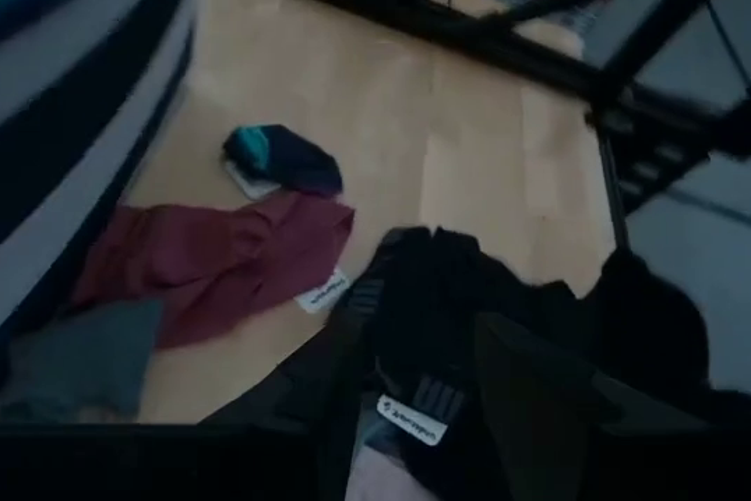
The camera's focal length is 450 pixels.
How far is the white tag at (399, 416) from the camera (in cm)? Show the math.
Actual size ≈ 5.0 cm
Endpoints: (377, 405), (441, 437)
Apparent size = √((441 − 377)² + (437 − 405)²) = 72 px
Distance from the camera = focal length × actual size / apparent size = 450 × 5.0 / 72 = 31.2 cm
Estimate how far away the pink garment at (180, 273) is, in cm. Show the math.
Actual size ≈ 19.5 cm
Endpoints: (78, 283), (336, 258)
Apparent size = √((336 − 78)² + (283 − 258)²) = 259 px
Distance from the camera = focal length × actual size / apparent size = 450 × 19.5 / 259 = 33.9 cm
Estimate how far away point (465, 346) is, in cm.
33.1
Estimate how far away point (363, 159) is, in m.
0.480
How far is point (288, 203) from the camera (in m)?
0.405
